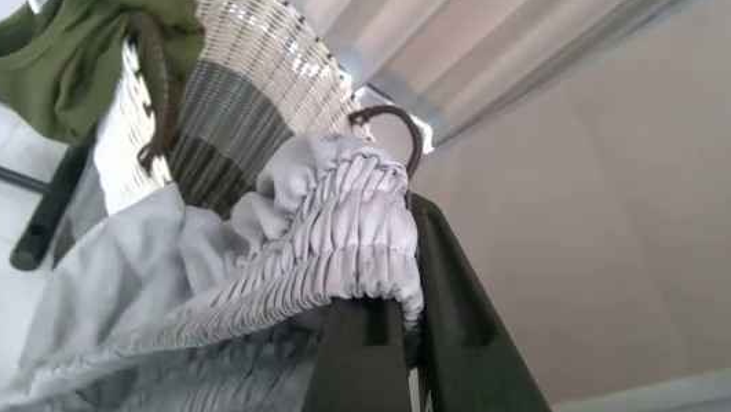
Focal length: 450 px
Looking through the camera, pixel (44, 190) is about 0.743 m away.
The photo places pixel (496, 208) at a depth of 1.170 m.
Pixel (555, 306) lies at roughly 0.959 m from the camera.
